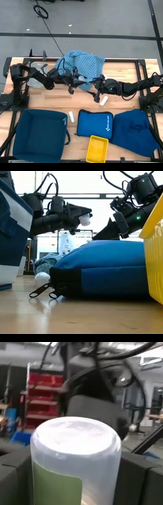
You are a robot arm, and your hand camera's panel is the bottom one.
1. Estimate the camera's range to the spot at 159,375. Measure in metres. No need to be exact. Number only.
5.24
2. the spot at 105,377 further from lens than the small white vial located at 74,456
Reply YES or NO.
YES.
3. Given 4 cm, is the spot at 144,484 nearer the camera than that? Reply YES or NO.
NO.
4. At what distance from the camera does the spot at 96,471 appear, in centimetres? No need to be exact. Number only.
8
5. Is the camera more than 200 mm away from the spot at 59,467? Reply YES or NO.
NO.
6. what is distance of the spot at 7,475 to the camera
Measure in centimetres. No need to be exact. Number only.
6
